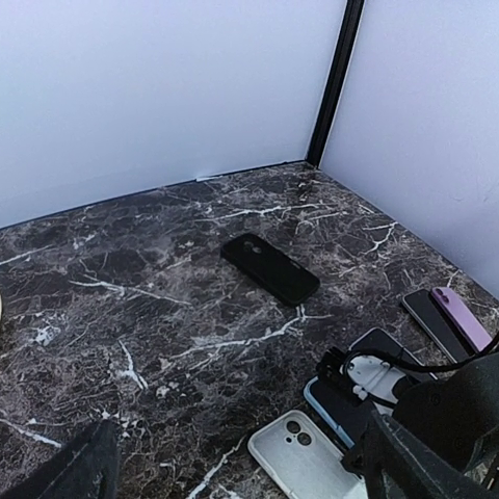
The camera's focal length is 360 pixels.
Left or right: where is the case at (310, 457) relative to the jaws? right
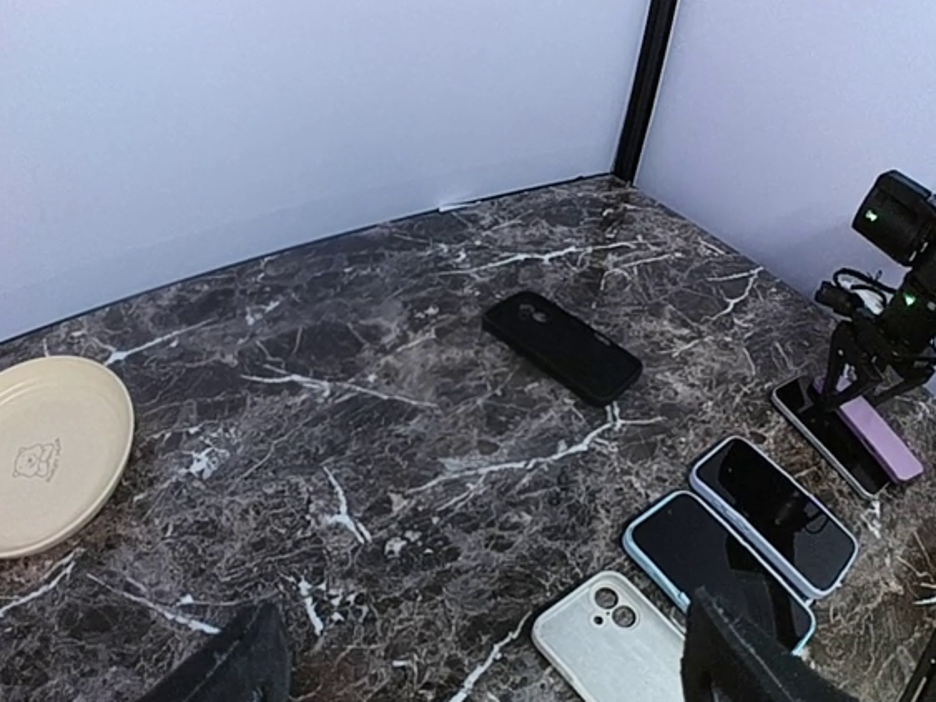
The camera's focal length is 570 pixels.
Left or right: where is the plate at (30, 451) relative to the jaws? left
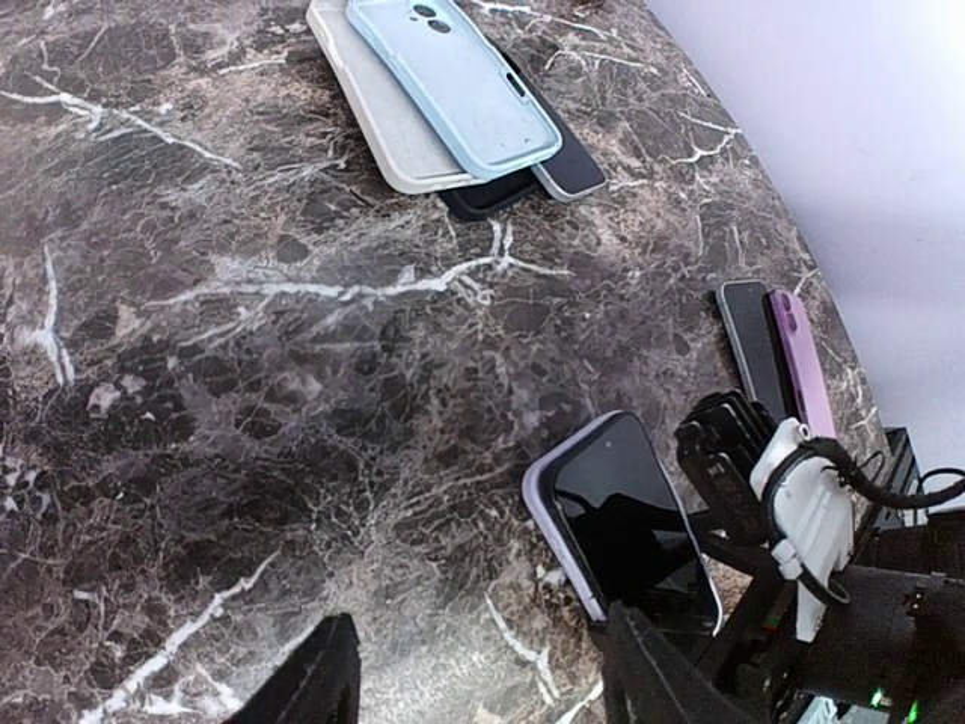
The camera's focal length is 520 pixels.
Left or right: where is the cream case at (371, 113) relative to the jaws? left
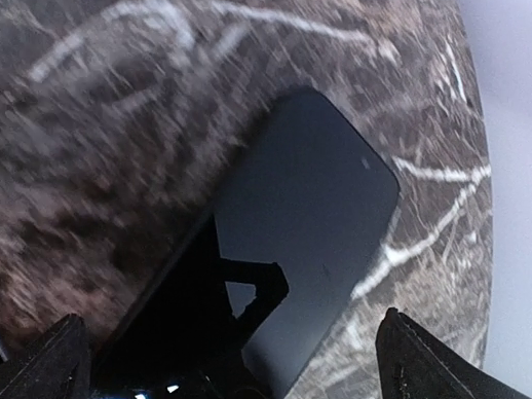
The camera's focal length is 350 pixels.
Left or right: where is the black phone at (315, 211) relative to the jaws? right
